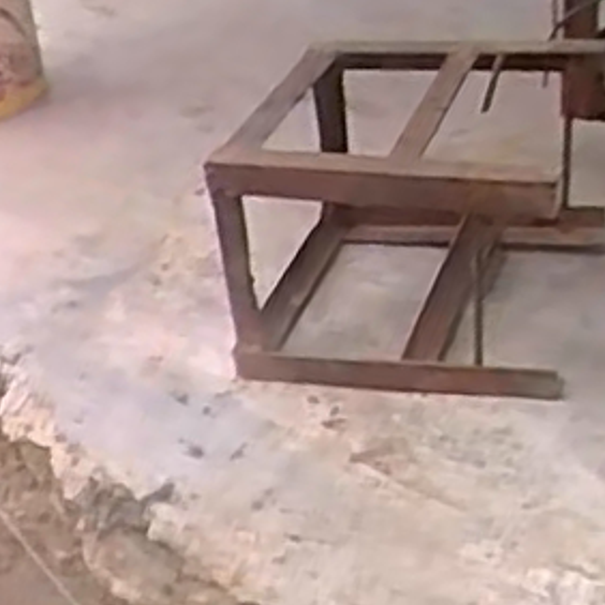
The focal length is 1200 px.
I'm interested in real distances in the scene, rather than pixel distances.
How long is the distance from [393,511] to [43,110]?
991 millimetres

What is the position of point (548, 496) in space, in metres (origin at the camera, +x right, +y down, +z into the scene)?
(0.187, 0.149, 0.932)

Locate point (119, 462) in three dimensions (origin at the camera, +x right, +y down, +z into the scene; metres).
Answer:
(-0.167, 0.146, 1.079)

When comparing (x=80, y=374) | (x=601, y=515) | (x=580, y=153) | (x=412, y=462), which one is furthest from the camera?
(x=580, y=153)

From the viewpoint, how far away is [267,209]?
1287mm

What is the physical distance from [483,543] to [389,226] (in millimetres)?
443

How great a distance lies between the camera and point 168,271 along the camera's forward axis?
1.296 metres

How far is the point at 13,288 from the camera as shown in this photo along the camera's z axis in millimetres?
1304

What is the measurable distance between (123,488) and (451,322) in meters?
0.352

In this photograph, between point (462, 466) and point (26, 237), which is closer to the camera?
point (462, 466)

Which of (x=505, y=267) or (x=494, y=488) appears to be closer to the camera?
(x=494, y=488)

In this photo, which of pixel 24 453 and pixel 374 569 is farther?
pixel 24 453

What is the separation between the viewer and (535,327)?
1.130 metres

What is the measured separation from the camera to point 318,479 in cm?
99.2

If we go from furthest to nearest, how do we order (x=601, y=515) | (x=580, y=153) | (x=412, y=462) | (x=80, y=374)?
(x=580, y=153), (x=80, y=374), (x=412, y=462), (x=601, y=515)

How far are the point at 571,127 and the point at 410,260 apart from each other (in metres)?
0.254

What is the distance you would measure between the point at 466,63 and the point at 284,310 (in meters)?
0.303

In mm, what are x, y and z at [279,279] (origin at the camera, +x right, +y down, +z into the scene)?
(-24, -24, 1270)

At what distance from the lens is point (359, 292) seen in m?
1.206

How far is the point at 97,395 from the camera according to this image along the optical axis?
1157mm

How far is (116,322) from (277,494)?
1.044ft

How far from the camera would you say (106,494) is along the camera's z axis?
107.8 cm

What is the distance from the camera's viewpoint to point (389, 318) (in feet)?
3.767
